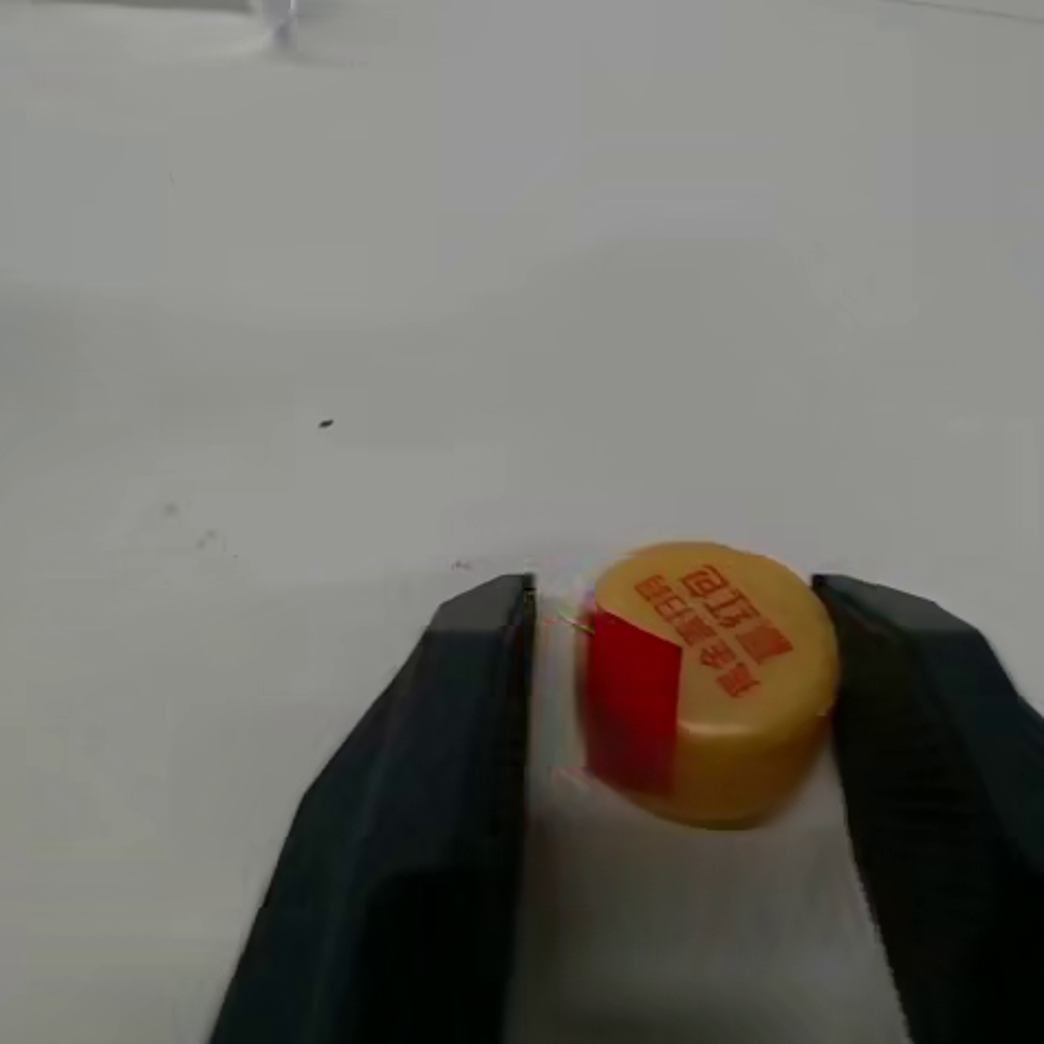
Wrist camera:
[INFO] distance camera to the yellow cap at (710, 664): 8.6 centimeters
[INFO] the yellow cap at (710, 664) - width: 2.6 centimeters
